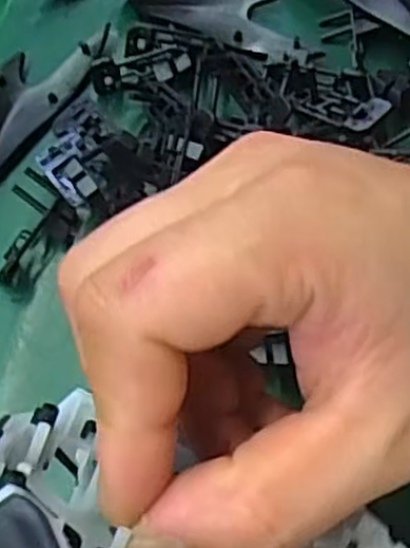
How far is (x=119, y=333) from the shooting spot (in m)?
0.154

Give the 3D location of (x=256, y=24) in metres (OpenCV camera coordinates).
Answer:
(0.023, -0.110, 0.360)

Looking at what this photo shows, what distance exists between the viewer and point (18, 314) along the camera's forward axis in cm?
30.1

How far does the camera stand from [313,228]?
0.158 m

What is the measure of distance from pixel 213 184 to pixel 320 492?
71 millimetres

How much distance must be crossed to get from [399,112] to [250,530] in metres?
0.215

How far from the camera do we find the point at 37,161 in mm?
321

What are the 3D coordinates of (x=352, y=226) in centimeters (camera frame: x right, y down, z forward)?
(2.9, -0.9, 16.1)

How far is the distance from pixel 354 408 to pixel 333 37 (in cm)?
22.8

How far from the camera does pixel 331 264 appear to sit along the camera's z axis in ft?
0.523

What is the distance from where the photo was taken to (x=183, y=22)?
13.93 inches

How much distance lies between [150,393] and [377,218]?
0.058 meters

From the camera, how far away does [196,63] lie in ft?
1.122

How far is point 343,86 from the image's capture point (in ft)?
1.075

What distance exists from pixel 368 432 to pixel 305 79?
0.652 feet

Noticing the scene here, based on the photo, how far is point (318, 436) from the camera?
0.556ft

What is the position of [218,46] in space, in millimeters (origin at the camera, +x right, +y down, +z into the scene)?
(6, -96, 346)

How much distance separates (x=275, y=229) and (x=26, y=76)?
22.2cm
